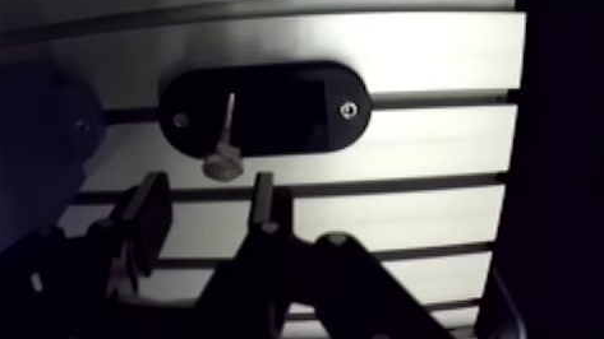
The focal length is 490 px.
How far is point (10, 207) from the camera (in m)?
0.187
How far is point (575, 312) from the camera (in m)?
1.680
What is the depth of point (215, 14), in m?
0.228
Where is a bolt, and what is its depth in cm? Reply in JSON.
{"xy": [346, 108], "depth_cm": 23.0}
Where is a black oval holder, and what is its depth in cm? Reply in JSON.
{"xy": [302, 110], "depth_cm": 22.4}
